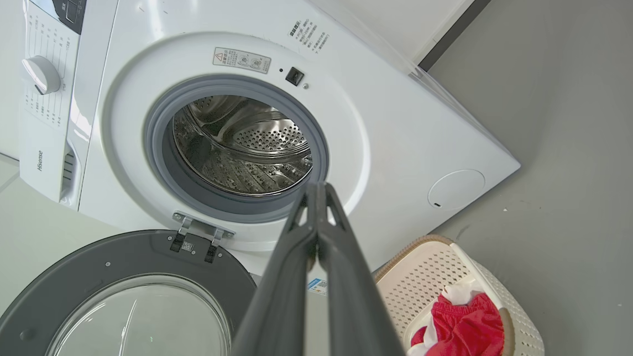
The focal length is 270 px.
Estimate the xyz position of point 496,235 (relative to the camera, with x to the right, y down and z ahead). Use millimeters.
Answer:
(359, 115, 549)

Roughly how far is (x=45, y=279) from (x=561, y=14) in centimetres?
118.1

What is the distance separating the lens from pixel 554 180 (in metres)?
0.497

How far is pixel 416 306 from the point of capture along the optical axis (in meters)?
0.594

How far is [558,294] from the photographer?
16.72 inches

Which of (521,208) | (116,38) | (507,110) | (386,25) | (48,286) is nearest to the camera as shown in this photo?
(116,38)

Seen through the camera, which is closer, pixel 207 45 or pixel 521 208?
pixel 207 45

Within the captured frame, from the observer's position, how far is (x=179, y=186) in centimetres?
56.4

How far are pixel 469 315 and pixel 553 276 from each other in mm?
151

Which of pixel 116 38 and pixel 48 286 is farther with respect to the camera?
pixel 48 286

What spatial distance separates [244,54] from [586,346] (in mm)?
642

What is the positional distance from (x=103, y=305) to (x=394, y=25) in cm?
104.5

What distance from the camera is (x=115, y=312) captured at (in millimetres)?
469

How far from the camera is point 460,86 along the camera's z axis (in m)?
0.812

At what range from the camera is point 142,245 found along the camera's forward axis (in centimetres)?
53.5

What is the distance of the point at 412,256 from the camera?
1.744 feet

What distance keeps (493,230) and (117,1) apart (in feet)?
2.417

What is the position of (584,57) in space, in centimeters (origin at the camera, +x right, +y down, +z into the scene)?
(54.0, -24.4, 53.5)

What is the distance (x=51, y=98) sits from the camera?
42.9 centimetres

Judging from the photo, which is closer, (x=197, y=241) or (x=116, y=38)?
(x=116, y=38)

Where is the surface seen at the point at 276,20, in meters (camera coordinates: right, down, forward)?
(-0.052, -0.205, 0.352)

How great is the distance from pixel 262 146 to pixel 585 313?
866mm

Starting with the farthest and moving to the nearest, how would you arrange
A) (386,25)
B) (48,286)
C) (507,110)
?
1. (386,25)
2. (507,110)
3. (48,286)
